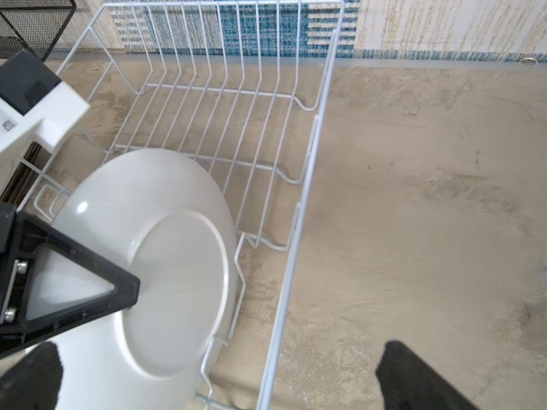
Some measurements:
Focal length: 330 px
point column 132, row 358 distance from lens:
20 centimeters.
point column 484, row 269 distance from viewpoint:
35 centimeters.
point column 192, row 108 camera depth:
47 centimeters.
